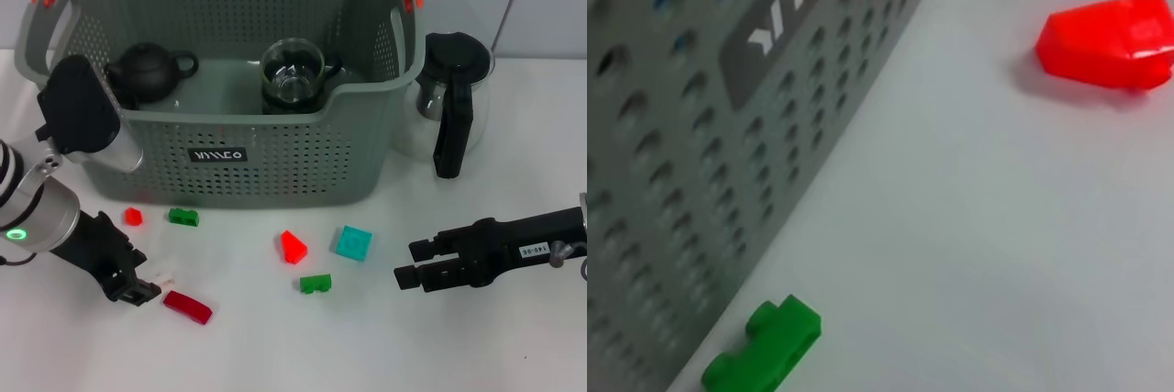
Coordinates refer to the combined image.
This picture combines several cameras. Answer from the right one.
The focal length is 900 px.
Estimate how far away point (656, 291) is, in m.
0.155
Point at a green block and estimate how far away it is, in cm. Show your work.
Location: (758, 362)
Opposite edges: (742, 345), (785, 379)
Apparent size = sqrt((785 - 742)**2 + (379 - 345)**2) = 55 px
True size ~ 1.3 cm
Distance = focal length * true size / apparent size = 900 * 1.3 / 55 = 21.3 cm
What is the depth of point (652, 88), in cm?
10.9
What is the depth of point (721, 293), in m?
0.198
